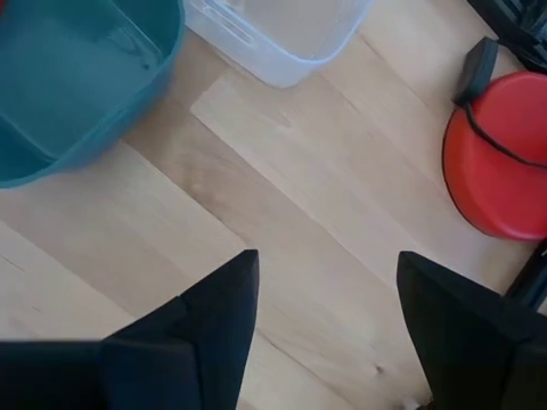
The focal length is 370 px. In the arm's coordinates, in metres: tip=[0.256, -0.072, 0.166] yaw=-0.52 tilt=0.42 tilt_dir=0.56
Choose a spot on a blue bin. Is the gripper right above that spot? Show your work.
Blue bin: at (46, 84)
Where the gripper would land: (261, 229)
Gap right in the image ≈ -0.151 m
Gap up in the image ≈ 0.101 m
Image right, in the arm's axes = (cos(yaw), sin(yaw)) = (cos(-0.52), sin(-0.52)) = (0.868, -0.497)
Image up, in the arm's axes = (-sin(yaw), cos(yaw)) = (0.497, 0.868)
Move = gap right × image right + gap up × image up = -0.151 × (0.868, -0.497) + 0.101 × (0.497, 0.868) = (-0.081, 0.163) m
Target = tip + move = (0.256, -0.072) + (-0.081, 0.163) = (0.175, 0.091) m
Length of the move = √((-0.081)² + 0.163²) = 0.182 m
Lined up (within 0.02 m)? 0.182 ≥ 0.02, so no
